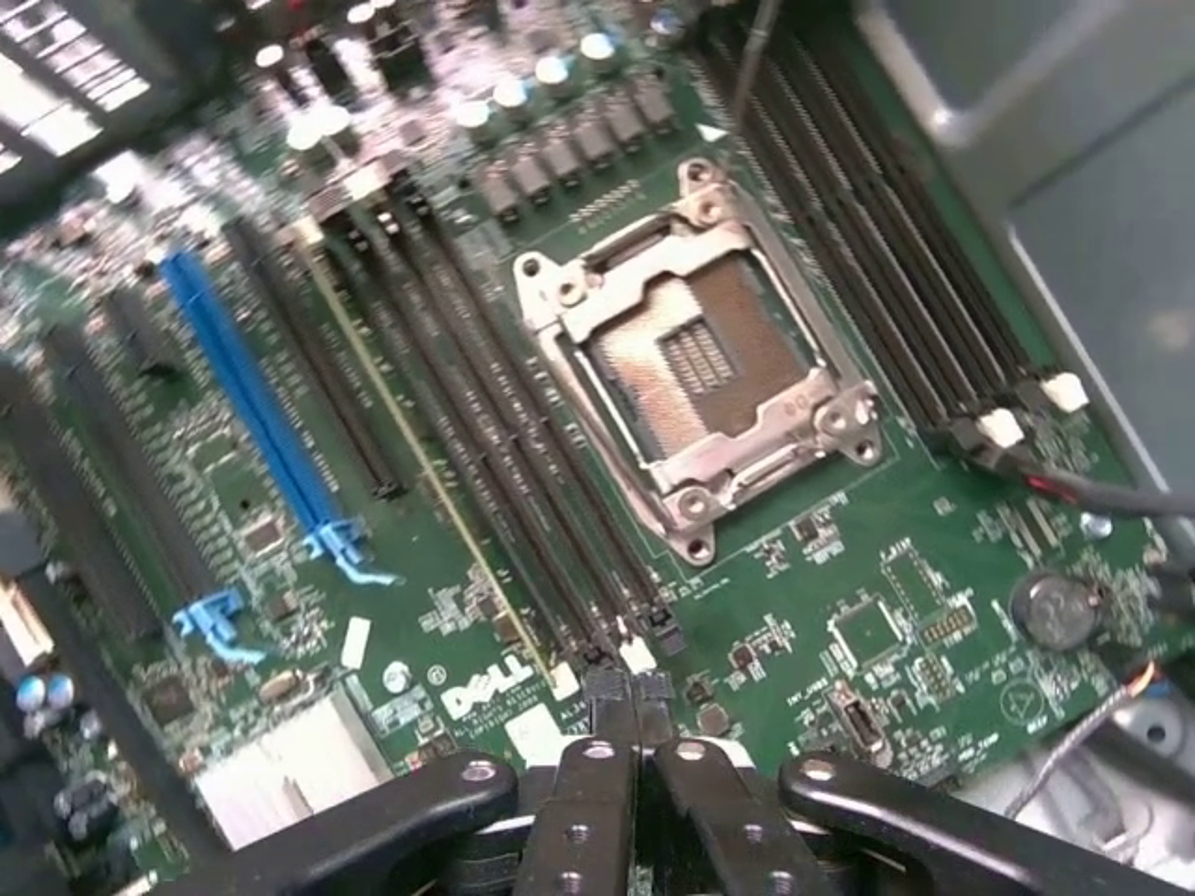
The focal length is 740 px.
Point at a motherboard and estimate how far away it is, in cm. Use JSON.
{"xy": [471, 372], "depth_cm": 20.9}
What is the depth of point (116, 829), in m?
0.209
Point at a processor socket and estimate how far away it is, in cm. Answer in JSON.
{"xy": [699, 363], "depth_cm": 21.1}
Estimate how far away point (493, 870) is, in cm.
9.4
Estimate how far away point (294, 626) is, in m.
0.211
